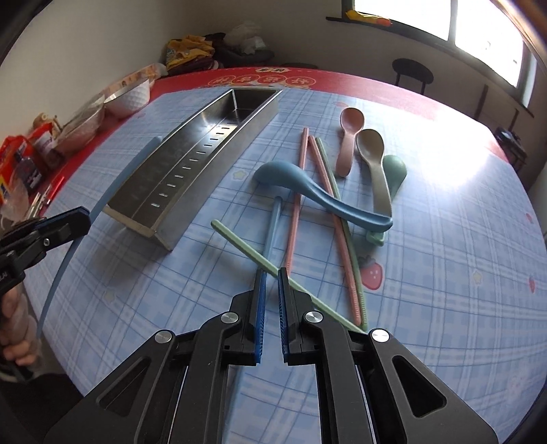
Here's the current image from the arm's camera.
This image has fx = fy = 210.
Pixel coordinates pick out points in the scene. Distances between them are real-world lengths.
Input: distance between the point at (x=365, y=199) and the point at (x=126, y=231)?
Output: About 10.2 inches.
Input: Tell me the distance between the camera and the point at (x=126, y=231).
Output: About 7.8 inches.
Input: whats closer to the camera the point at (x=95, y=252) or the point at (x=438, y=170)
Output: The point at (x=95, y=252).
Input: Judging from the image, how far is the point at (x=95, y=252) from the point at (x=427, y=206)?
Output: About 15.1 inches.
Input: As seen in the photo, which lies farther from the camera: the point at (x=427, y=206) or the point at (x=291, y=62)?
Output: The point at (x=291, y=62).
